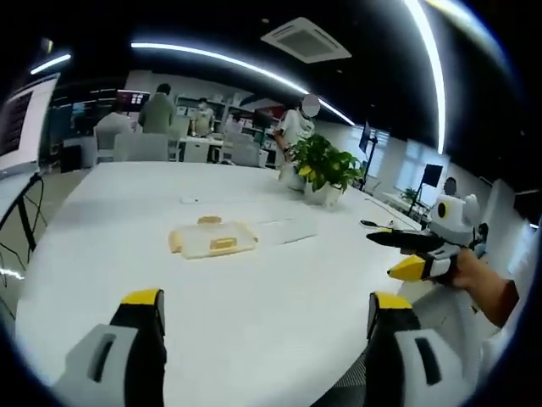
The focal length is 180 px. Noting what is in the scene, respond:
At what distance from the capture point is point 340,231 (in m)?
0.620

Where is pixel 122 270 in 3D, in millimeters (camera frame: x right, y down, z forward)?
(-258, 107, 221)

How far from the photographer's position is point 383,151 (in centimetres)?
443.1

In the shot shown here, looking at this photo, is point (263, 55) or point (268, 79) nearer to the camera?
point (263, 55)

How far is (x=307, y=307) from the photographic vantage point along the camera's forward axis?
276 millimetres

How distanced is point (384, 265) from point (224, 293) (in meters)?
0.473

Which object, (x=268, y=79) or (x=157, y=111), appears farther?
(x=268, y=79)

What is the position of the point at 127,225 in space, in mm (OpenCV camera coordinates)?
(-342, 39, 330)

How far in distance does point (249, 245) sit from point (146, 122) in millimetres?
2746

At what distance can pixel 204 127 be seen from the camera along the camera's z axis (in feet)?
12.992

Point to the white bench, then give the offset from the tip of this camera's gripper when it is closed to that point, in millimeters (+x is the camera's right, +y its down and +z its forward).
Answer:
(254,297), offset (-22, 96, 151)

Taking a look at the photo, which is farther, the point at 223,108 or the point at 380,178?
the point at 223,108

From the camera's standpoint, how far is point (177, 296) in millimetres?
229

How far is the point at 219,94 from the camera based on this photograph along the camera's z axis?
500.3 cm

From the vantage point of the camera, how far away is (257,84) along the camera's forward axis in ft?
16.009

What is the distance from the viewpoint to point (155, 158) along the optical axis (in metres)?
1.168

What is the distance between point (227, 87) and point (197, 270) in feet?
21.512

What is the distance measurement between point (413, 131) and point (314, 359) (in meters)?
5.898
